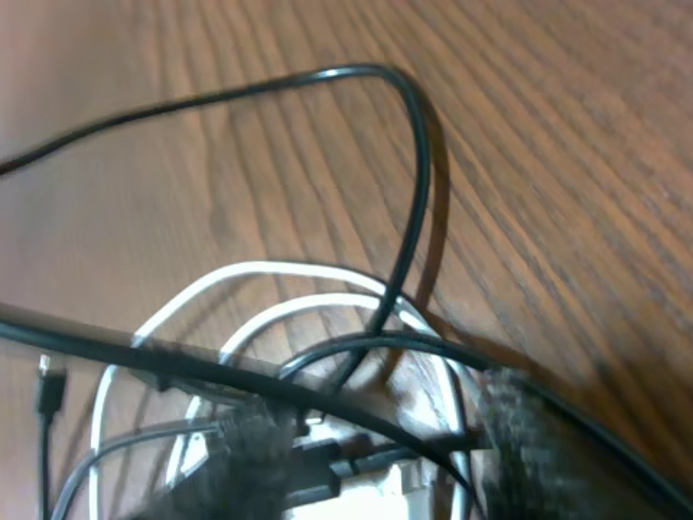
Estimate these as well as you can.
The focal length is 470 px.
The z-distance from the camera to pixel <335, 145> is 16.6 cm.
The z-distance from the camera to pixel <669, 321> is 10.0 cm.
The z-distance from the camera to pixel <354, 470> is 13.1 cm.
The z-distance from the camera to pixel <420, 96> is 15.1 cm.
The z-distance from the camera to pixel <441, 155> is 14.2 cm.
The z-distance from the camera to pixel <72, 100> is 28.9 cm.
